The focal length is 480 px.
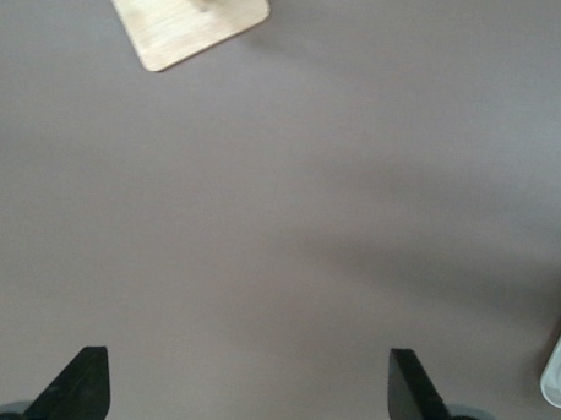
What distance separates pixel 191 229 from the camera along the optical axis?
602 millimetres

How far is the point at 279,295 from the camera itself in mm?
615

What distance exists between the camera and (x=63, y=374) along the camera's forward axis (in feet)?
0.431

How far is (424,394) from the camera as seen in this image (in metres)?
0.122

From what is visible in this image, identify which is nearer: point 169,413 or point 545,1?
point 545,1

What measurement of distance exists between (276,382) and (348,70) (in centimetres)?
41.5

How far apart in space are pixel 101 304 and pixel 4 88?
0.298m

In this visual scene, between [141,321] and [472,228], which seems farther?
[141,321]

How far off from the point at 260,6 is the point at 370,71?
5.77 inches

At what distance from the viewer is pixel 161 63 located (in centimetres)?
55.0

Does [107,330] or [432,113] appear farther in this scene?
[107,330]

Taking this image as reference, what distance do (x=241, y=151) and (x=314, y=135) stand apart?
0.090 m

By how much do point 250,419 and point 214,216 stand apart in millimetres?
289

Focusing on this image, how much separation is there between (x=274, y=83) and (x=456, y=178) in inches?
9.65

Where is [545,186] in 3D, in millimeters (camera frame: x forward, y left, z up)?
(568, -319, 28)

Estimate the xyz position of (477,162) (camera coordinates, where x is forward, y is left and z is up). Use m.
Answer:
(0.566, -0.235, 0.057)

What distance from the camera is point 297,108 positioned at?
0.562 metres

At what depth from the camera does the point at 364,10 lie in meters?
0.534

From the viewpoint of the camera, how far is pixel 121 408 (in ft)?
2.179

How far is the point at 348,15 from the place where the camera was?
0.536 meters

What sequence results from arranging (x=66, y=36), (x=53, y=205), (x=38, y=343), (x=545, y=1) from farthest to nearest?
(x=38, y=343)
(x=53, y=205)
(x=66, y=36)
(x=545, y=1)

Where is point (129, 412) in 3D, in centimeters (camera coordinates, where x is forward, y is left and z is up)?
(66.5, 21.1, -28.1)

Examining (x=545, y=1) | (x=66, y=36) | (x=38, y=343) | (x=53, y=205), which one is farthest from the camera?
(x=38, y=343)
